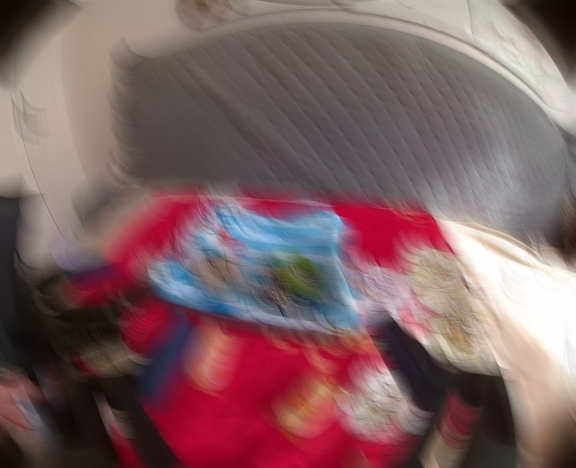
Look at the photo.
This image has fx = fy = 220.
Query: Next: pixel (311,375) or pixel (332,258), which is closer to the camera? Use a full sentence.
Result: Pixel (311,375) and pixel (332,258) differ in depth, and the closer of them is pixel (311,375).
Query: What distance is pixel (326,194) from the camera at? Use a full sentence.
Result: From where the picture was taken, pixel (326,194) is about 0.638 meters away.
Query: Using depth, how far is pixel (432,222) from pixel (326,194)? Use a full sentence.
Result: Measured in 3D, the distance from pixel (432,222) to pixel (326,194) is 0.317 meters.
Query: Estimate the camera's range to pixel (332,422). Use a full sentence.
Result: Looking through the camera, pixel (332,422) is about 0.201 meters away.
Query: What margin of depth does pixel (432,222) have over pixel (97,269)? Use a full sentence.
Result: The front-to-back separation from pixel (97,269) back to pixel (432,222) is 0.282 meters.
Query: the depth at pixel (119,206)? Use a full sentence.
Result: From where the picture was taken, pixel (119,206) is about 0.698 meters away.
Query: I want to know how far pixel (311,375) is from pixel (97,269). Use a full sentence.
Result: The segment joining pixel (311,375) and pixel (97,269) has a length of 0.286 meters.
